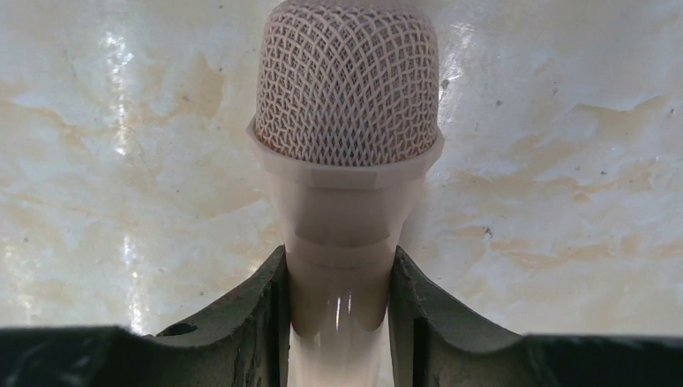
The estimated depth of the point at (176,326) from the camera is 7.5 centimeters.
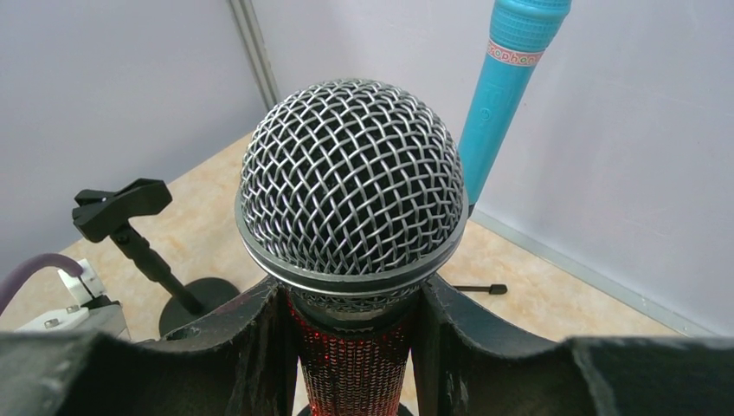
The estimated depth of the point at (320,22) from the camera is 58.8 centimeters.
